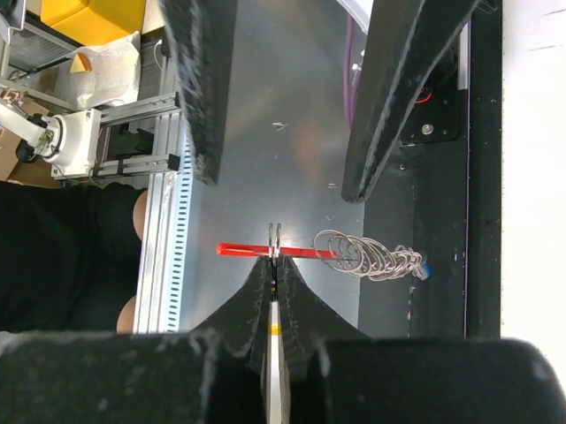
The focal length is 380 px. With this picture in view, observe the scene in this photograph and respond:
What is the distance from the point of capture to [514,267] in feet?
1.374

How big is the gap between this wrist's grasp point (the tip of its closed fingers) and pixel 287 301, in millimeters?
55

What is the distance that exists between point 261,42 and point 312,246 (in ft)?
1.202

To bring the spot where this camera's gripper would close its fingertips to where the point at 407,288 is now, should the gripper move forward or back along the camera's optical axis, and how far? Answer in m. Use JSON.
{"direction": "forward", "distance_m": 0.326}

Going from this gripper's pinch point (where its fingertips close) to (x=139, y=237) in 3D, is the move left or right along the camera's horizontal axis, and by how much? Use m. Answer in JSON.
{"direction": "left", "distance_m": 0.324}

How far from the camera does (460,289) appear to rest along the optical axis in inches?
17.55

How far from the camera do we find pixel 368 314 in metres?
0.497

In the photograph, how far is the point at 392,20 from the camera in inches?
3.21

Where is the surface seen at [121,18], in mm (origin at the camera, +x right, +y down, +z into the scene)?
(-858, -1031, 2013)

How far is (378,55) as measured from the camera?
8.8 cm

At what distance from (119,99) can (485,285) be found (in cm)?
214.6

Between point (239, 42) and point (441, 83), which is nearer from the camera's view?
point (441, 83)

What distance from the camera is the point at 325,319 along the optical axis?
8.3 centimetres

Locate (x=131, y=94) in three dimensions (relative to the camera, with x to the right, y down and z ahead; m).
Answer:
(-0.825, -0.641, 2.063)

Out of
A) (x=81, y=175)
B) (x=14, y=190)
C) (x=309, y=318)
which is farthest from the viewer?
(x=14, y=190)

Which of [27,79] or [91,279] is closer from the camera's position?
[91,279]

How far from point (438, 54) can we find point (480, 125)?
43.2 cm

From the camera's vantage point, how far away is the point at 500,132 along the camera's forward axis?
446mm

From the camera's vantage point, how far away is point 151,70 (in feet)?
6.695

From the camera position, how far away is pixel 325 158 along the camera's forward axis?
56.2cm

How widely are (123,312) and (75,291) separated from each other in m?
0.180

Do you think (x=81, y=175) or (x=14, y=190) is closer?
(x=81, y=175)

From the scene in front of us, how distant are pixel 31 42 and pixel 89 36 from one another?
0.463 m

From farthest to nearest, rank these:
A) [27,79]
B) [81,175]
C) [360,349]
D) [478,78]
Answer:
[27,79] → [81,175] → [478,78] → [360,349]

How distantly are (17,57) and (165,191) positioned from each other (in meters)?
2.403

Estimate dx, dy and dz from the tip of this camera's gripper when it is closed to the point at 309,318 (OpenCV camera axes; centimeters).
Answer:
(0.9, 0.4, -6.5)

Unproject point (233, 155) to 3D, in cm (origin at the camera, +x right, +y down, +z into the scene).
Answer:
(-8.7, -9.7, 66.1)
